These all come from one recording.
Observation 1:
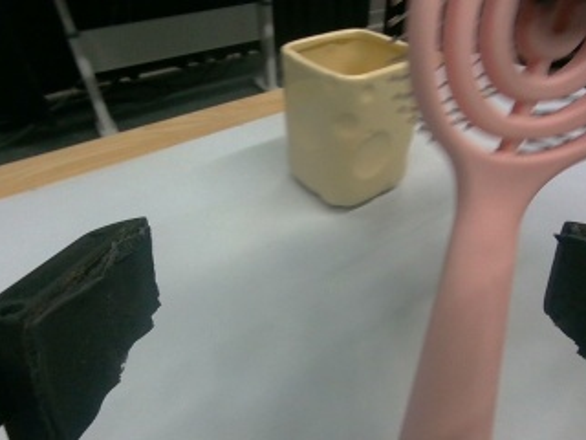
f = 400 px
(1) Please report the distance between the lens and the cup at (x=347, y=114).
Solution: approx. 258 mm
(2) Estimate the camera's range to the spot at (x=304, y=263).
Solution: approx. 278 mm
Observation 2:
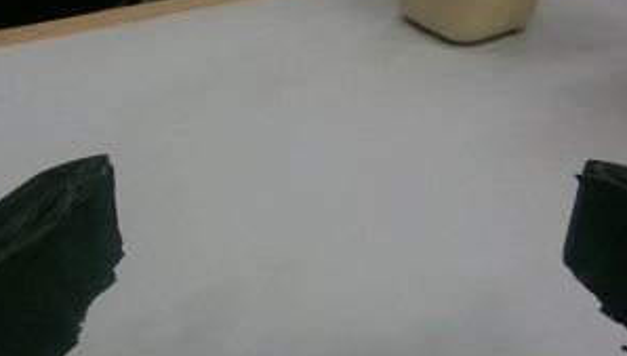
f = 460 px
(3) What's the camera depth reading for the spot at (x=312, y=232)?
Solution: approx. 197 mm
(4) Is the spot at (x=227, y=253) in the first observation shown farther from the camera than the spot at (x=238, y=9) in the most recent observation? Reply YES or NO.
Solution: NO
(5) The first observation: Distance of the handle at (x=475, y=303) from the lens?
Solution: approx. 110 mm
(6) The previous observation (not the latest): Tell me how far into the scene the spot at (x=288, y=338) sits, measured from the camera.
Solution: approx. 234 mm
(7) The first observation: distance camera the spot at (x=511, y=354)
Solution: approx. 220 mm
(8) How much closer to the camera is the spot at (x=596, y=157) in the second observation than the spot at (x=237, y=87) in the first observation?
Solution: 1726 mm
